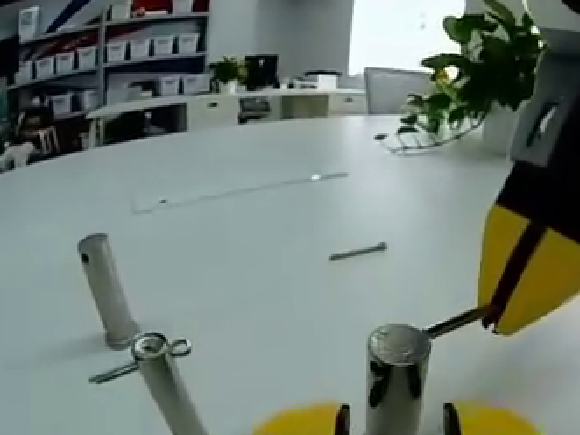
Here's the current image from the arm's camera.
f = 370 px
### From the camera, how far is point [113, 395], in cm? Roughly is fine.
around 17 cm

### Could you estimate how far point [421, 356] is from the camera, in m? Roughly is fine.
around 0.10 m

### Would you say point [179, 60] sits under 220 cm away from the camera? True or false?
false

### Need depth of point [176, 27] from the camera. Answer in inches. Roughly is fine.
around 187 in

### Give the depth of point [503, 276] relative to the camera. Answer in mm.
around 124 mm

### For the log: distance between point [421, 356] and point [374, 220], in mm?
around 274 mm

